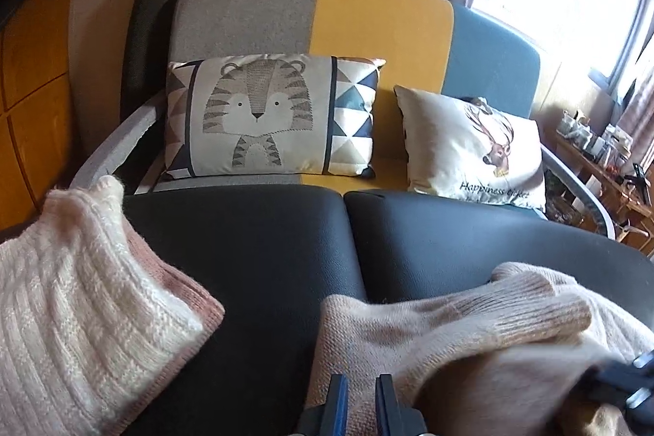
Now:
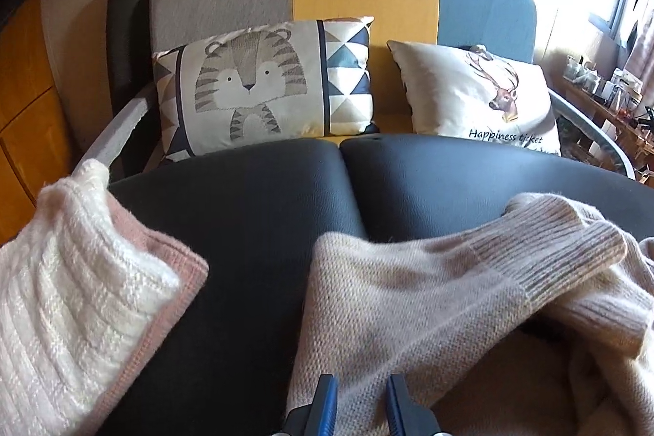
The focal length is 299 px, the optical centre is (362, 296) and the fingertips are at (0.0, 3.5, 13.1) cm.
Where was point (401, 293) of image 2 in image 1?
[392, 349]
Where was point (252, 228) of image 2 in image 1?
[261, 274]
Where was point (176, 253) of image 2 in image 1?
[196, 295]
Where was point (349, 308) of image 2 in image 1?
[349, 361]
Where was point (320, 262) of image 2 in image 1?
[325, 321]
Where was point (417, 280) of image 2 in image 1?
[405, 338]
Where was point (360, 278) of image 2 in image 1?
[358, 335]
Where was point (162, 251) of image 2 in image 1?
[182, 291]
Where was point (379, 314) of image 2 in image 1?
[373, 367]
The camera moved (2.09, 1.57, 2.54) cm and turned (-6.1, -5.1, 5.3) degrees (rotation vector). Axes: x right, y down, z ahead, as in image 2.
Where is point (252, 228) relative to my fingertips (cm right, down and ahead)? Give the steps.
In image 1: (261, 274)
Lens distortion: too large to triangulate
Estimated depth ≈ 21.0 cm
Right of the camera ≈ -8.3 cm
Down from the camera ≈ -5.1 cm
Offset = (right, down, depth) - fingertips = (-8.3, -5.1, 21.0) - (0.0, 3.5, 13.1) = (-8.3, -8.6, 7.9) cm
Between the fingers? no
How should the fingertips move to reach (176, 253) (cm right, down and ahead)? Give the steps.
In image 1: (196, 295)
Lens distortion: too large to triangulate
Estimated depth ≈ 15.5 cm
Right of the camera ≈ -11.4 cm
Down from the camera ≈ -2.6 cm
Offset = (right, down, depth) - fingertips = (-11.4, -2.6, 15.5) - (0.0, 3.5, 13.1) = (-11.4, -6.1, 2.4) cm
Between the fingers? no
